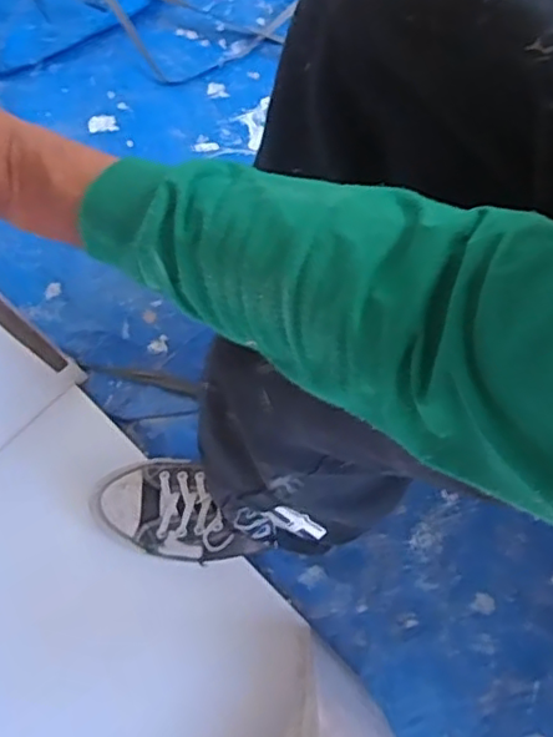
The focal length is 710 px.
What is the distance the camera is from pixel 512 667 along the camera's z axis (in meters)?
0.808

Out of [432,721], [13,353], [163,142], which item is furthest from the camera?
[163,142]

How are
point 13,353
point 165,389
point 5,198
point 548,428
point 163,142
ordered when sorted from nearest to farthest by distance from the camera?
point 548,428 < point 5,198 < point 13,353 < point 165,389 < point 163,142

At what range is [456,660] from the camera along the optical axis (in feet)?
2.654

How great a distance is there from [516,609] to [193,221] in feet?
2.191

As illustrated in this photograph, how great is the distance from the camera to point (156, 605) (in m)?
0.846

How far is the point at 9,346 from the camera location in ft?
2.342

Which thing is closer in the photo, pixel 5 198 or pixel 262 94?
pixel 5 198

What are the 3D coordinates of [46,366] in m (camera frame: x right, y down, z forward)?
(-0.243, -0.007, 0.789)

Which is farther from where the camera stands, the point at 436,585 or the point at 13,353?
the point at 436,585

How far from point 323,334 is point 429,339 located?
0.165 ft

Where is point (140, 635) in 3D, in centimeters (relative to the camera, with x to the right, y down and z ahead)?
(-14.4, 28.3, 84.0)

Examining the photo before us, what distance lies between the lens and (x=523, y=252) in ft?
0.874

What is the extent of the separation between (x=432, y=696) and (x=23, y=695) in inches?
16.87

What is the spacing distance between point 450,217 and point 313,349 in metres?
0.088

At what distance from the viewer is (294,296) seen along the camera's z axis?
12.50 inches

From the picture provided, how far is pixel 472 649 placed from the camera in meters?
0.812

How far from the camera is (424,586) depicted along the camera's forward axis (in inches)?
32.92

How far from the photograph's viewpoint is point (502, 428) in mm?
256

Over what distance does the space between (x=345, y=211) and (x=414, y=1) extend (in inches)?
8.72

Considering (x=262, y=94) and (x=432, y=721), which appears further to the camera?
(x=262, y=94)

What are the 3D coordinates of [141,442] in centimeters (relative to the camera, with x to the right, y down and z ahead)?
(-16.0, 8.3, 89.2)

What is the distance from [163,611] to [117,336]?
0.322m
